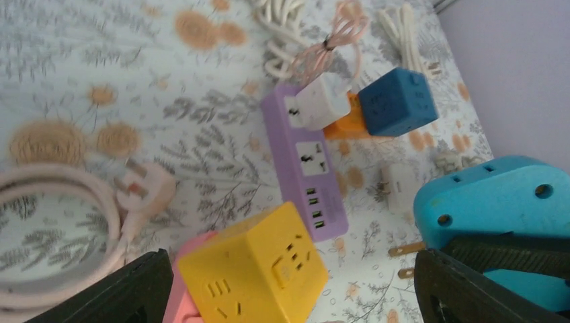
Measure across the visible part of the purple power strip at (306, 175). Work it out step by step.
Physical span ≈ 15.6 cm
Opposite edges: (280, 84), (324, 239)
Span in the image = sqrt((324 - 280)^2 + (239 - 84)^2) = 161 px
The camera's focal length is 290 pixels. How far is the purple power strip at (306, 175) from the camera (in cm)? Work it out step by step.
Depth = focal length * physical span / span in the image = 290 * 15.6 / 161 = 28.1 cm
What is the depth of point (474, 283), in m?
0.066
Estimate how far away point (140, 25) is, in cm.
26.1
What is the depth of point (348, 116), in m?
0.339
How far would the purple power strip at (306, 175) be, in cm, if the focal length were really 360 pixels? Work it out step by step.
Depth = focal length * physical span / span in the image = 360 * 15.6 / 161 = 34.9 cm
